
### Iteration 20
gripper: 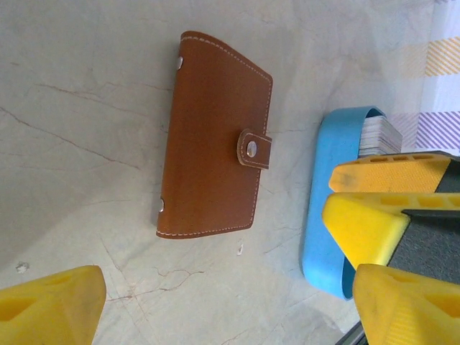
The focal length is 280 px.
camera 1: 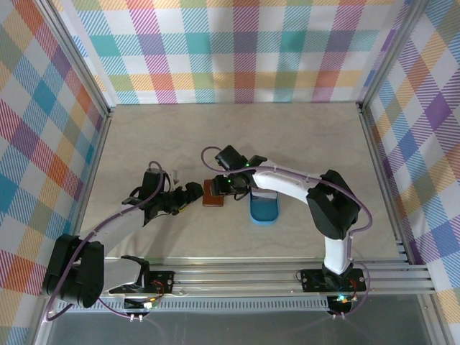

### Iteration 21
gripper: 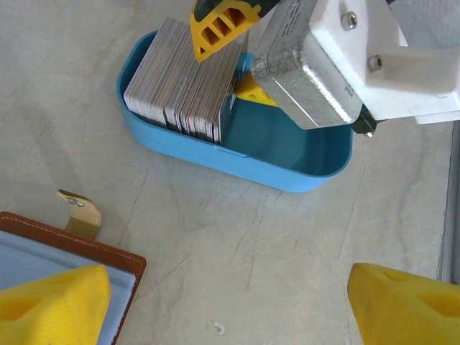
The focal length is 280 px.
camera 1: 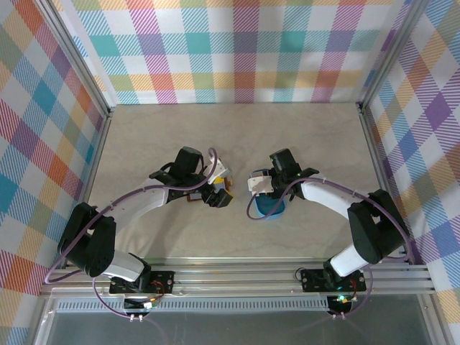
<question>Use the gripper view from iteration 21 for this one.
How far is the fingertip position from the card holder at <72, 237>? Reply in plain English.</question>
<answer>Distance from the fingertips to the card holder at <72, 237>: 5.7 inches.</answer>
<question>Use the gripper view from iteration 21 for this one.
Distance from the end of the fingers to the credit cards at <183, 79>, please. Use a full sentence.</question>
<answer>The gap from the gripper tips to the credit cards at <183, 79> is around 5.9 inches.</answer>
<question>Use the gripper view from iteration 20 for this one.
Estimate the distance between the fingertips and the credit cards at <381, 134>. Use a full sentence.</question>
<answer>The distance from the fingertips to the credit cards at <381, 134> is 8.3 inches.</answer>
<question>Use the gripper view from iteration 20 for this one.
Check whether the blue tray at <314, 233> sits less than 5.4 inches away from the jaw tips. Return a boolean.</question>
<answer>False</answer>
